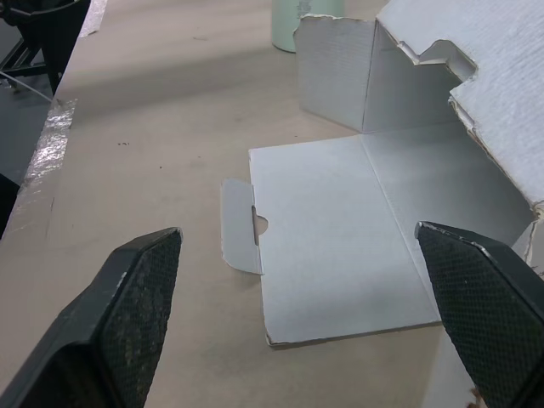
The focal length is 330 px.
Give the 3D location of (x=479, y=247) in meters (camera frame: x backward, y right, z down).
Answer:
(-0.072, 0.045, 0.009)

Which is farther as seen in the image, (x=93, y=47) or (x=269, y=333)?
(x=93, y=47)

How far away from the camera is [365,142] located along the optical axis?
247 mm

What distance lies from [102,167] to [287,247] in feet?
0.528

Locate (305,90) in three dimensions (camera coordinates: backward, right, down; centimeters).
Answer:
(-27.0, 2.6, -9.2)

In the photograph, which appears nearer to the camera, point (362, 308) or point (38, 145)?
point (362, 308)

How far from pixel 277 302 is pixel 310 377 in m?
0.039

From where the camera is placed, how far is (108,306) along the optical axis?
0.194 ft

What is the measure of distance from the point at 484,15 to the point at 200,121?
0.675ft

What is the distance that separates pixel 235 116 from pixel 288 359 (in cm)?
19.7

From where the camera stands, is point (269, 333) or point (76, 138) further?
point (76, 138)

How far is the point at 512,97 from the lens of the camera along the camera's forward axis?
0.392ft

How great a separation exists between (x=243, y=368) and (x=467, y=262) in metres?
0.114

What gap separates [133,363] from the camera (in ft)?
0.215

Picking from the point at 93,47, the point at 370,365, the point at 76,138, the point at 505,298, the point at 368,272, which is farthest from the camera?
the point at 93,47

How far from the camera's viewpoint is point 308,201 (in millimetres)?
214

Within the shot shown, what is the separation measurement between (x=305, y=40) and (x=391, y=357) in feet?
0.692

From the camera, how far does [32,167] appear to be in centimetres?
26.5

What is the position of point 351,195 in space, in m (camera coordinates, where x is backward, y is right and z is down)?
(-0.214, 0.050, -0.005)

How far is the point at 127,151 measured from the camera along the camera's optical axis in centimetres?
26.4

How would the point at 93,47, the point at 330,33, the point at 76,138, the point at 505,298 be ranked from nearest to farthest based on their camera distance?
the point at 505,298, the point at 330,33, the point at 76,138, the point at 93,47

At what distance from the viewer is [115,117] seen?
0.973ft

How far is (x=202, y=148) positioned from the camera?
25.7cm
